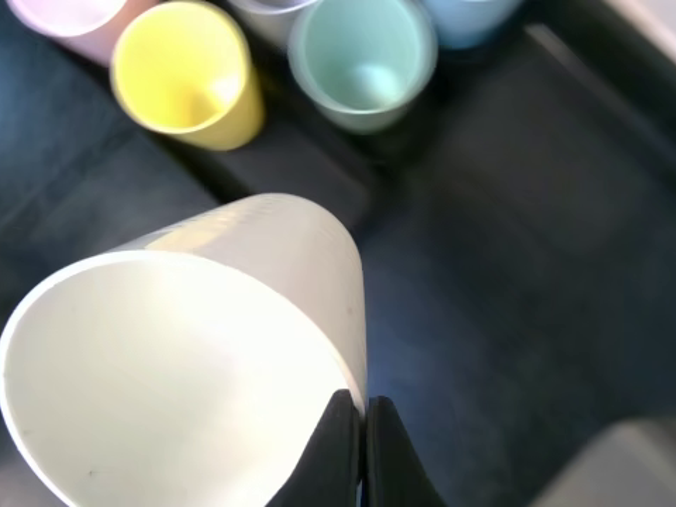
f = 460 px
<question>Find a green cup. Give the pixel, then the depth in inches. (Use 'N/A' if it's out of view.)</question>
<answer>x=362, y=64, 12.9 inches</answer>
